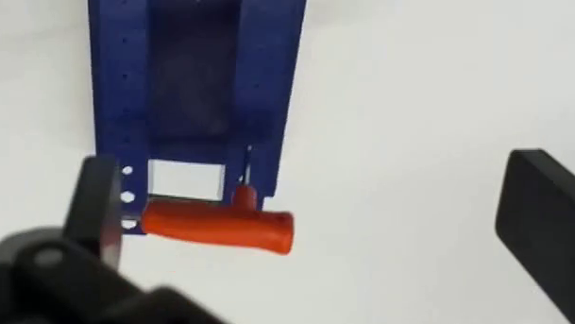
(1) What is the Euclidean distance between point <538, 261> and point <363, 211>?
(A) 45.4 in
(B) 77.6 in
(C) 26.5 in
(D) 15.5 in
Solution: D
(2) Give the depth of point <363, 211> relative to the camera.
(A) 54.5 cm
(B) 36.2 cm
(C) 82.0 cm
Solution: A
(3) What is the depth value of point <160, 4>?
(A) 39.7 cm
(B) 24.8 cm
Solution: A
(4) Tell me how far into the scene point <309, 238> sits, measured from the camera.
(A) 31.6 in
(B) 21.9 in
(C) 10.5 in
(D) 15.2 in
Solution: B
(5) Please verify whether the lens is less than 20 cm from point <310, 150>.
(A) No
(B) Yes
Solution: A
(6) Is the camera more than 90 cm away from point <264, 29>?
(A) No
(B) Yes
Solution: A
